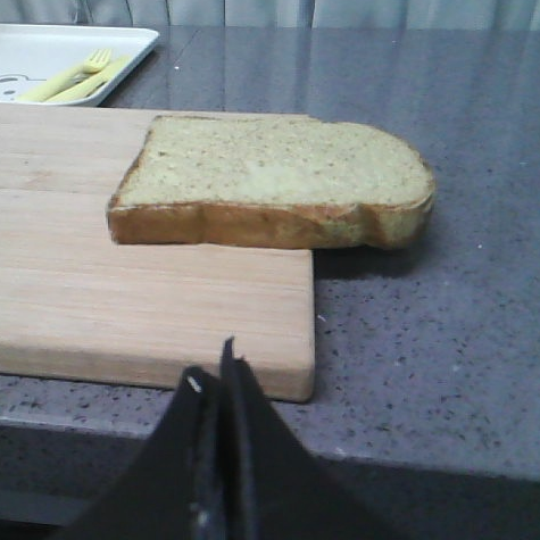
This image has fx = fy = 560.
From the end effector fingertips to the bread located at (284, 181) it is 158 millimetres.
